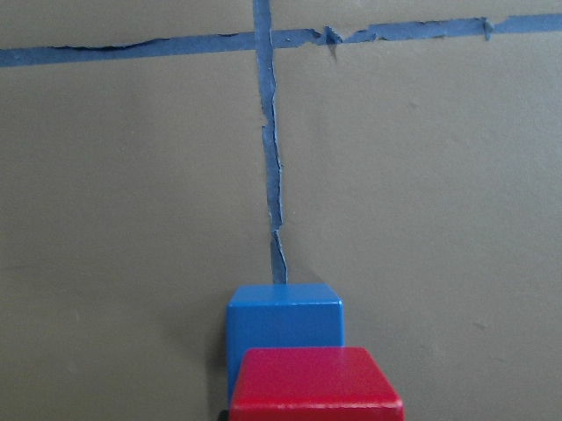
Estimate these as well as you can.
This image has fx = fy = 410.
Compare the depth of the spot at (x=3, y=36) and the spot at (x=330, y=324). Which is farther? The spot at (x=3, y=36)
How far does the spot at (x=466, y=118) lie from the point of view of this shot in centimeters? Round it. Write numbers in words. Twenty-three centimetres
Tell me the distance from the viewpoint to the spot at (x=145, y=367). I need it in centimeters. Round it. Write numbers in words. Twenty-two centimetres
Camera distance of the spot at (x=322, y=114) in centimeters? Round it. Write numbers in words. Twenty-three centimetres
